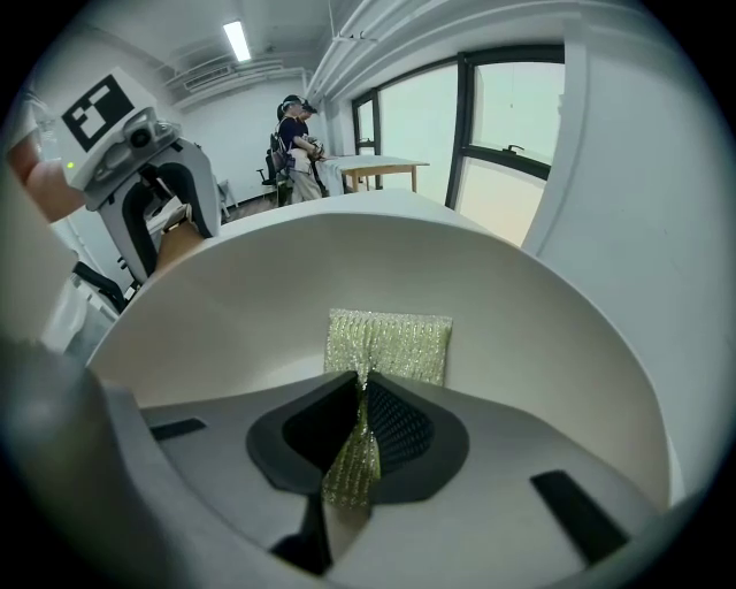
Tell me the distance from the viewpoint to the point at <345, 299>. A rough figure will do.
14 centimetres.
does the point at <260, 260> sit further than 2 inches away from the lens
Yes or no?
Yes.
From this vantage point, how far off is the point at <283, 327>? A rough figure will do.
About 13 centimetres.
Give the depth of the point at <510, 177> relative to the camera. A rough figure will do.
Looks like 98 centimetres.
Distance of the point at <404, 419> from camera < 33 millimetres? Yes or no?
No.
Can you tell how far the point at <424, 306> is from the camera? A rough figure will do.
It's 13 centimetres away.
